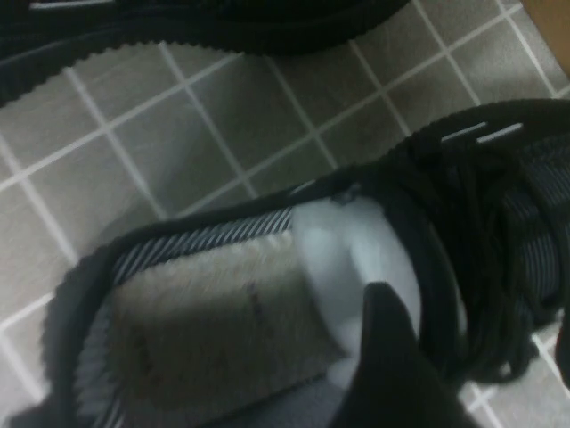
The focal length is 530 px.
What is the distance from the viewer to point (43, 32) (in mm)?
181

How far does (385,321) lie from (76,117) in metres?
0.19

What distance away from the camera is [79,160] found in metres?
0.24

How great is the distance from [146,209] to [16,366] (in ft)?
0.28

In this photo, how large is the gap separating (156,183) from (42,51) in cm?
7.2

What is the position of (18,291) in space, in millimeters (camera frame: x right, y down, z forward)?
(-109, 30, 228)

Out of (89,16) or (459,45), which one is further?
(459,45)

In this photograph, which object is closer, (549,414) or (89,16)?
(89,16)

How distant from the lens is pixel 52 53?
0.659 ft

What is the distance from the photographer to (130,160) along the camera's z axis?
0.791ft

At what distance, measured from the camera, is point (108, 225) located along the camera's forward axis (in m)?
0.24

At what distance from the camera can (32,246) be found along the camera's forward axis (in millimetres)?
230

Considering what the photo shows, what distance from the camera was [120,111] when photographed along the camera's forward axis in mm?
242

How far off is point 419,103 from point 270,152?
8.2 cm

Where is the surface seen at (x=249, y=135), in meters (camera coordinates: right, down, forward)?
(-0.013, -0.040, 0.253)

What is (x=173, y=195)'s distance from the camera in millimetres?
243

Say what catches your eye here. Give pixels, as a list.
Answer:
- black laces (481, 232)
- black knit sneaker (427, 205)
